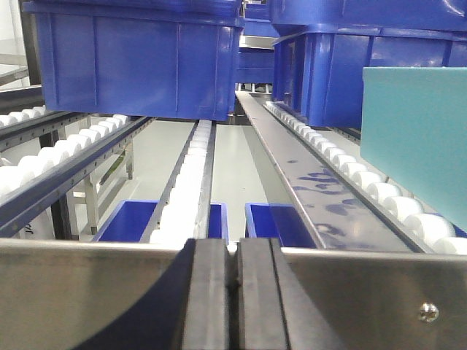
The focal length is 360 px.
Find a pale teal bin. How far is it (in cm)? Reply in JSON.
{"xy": [417, 138], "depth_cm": 30.8}
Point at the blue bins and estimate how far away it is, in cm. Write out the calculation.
Position in the image: (138, 65)
Edges: (39, 60), (237, 60)
Size in pixels = 237 - 39 = 198 px
Real size ≈ 31.8 cm
Depth = focal length · real size / size in pixels = 360 · 31.8 / 198 = 57.8 cm
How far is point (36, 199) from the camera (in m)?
0.304
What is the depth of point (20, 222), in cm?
27.2
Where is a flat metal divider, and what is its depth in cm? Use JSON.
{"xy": [306, 189], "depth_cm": 29.6}
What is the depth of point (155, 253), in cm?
15.3
